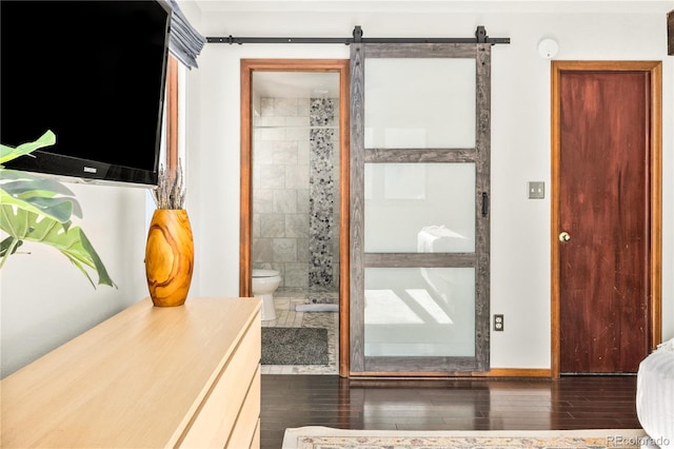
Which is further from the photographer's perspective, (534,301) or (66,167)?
(534,301)

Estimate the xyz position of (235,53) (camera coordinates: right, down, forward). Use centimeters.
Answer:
(-71, -120, 356)

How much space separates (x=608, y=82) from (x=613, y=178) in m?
0.67

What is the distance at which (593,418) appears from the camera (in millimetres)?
2818

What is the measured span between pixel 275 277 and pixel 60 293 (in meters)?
3.29

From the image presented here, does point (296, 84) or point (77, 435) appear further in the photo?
point (296, 84)

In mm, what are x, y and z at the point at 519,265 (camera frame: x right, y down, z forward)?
(1276, 283, 3549)

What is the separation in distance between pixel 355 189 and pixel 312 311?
88.3 inches

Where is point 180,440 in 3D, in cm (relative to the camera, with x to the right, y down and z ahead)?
(-29, 40, 94)

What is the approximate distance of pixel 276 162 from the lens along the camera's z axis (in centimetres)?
618

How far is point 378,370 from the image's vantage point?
351 cm

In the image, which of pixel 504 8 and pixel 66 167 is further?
pixel 504 8

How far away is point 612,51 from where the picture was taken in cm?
354

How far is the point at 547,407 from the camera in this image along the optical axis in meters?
3.00

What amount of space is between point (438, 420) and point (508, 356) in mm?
1006

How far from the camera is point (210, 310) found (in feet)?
5.98

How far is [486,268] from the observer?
3504 mm

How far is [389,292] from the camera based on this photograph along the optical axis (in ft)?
11.6

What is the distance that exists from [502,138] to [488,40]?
2.21 ft

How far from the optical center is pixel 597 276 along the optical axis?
11.8ft

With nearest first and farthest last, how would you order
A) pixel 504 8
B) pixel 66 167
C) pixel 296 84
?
pixel 66 167 < pixel 504 8 < pixel 296 84

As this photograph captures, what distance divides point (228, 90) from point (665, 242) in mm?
3238

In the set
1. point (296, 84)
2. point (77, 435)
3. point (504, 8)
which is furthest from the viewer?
point (296, 84)
